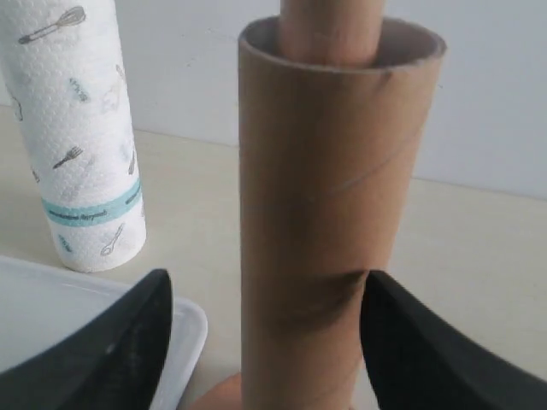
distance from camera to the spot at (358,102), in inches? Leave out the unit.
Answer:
3.5
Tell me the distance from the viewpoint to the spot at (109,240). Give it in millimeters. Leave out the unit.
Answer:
370
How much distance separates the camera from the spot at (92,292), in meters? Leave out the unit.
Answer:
0.357
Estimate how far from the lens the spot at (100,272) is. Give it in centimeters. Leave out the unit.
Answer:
38.6
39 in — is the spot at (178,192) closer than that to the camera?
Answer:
yes
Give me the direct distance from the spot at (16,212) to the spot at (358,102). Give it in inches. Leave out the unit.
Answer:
18.2
